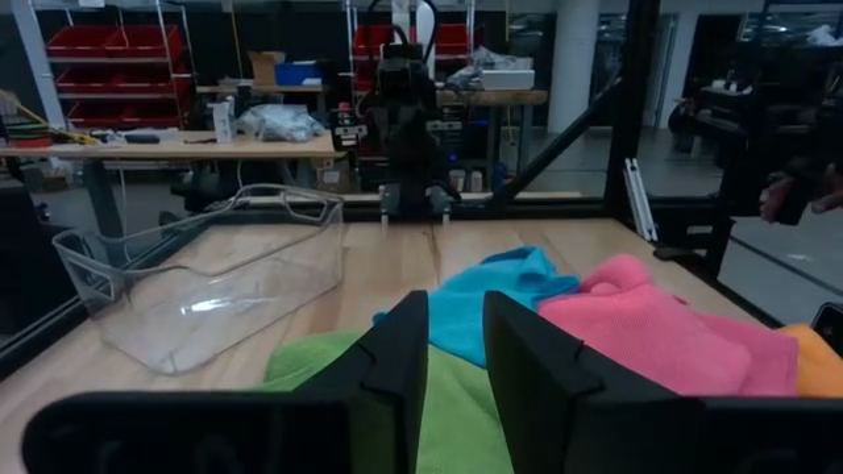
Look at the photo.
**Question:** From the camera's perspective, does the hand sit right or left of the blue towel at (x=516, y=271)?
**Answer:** left

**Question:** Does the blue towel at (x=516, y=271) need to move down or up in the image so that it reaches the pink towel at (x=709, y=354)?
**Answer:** down

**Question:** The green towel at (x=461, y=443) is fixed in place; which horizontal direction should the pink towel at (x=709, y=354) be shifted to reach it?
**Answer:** left

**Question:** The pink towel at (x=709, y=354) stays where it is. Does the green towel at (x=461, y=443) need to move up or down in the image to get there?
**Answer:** up

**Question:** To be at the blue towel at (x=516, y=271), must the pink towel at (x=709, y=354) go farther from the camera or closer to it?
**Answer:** farther

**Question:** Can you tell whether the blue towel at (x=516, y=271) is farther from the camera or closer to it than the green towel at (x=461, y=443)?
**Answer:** farther

